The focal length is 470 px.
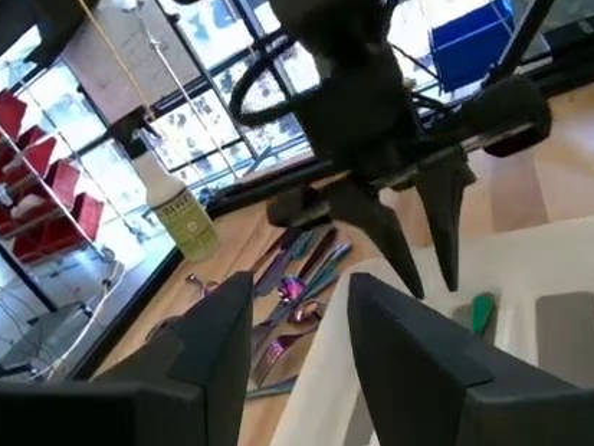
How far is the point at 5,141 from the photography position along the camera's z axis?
3250 millimetres

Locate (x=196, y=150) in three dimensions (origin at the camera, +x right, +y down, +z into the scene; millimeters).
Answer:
(-808, -579, 3654)

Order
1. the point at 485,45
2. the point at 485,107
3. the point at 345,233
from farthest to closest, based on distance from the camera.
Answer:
the point at 485,45 > the point at 345,233 > the point at 485,107

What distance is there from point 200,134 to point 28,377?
6.783ft

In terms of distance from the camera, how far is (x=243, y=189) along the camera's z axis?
0.902 meters

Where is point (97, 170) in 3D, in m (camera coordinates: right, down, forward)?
(-1.664, -0.436, 3.733)

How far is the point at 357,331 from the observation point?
9.7cm

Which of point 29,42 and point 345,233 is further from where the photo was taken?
point 29,42

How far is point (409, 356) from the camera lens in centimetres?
7.3

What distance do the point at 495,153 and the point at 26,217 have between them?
13.042 feet

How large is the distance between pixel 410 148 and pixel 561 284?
14.9 centimetres

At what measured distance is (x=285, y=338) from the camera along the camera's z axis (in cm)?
46.6

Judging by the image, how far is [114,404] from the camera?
3.4cm

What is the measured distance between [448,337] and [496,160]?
0.543 metres

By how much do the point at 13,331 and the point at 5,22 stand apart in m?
2.253

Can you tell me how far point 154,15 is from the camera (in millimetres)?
3207

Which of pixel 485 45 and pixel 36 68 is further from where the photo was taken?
pixel 36 68

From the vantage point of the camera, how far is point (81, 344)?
2567 millimetres

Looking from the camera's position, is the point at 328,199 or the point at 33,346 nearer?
the point at 328,199

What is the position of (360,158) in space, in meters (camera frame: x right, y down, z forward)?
(0.041, -0.042, 0.308)

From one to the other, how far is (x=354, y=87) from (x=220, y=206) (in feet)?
2.154

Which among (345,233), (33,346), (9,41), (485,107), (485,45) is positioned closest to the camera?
(485,107)

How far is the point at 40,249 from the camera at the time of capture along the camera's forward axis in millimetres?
3633
